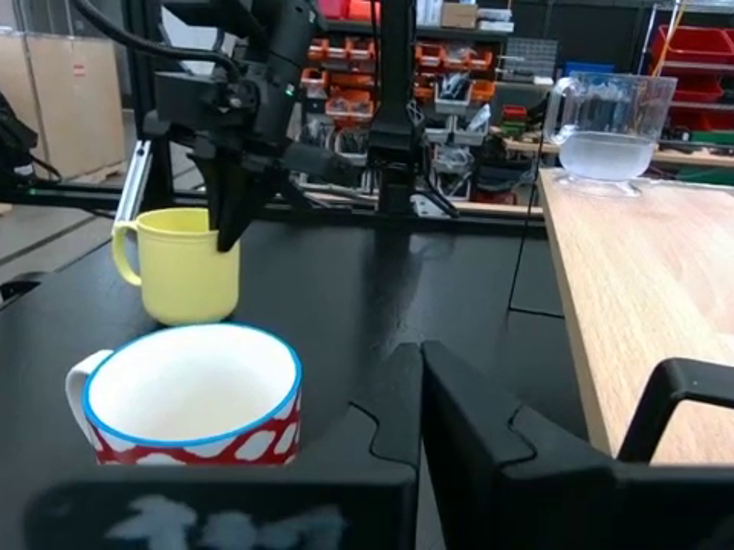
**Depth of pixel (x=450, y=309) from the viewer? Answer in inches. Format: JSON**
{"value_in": 20.2}

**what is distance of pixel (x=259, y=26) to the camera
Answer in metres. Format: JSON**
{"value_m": 0.350}

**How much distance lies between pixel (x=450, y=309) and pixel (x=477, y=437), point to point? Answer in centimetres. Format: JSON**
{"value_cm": 45.6}

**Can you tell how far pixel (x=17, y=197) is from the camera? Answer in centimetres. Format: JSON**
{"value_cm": 78.9}

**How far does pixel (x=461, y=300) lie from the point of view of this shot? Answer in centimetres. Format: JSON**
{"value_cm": 53.5}

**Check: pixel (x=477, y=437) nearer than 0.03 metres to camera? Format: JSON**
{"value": false}

